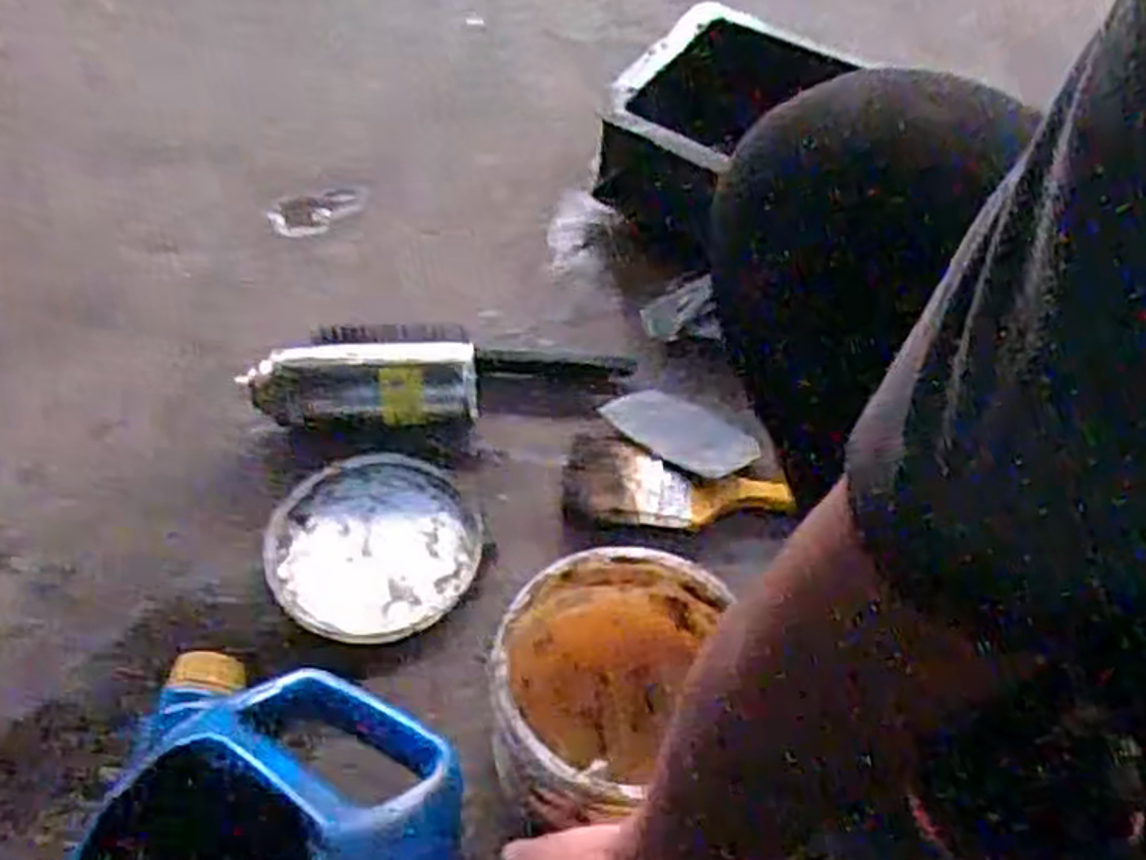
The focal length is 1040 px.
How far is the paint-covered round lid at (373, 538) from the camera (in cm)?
77.3
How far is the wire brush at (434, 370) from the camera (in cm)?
84.7
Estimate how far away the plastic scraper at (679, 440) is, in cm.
82.9
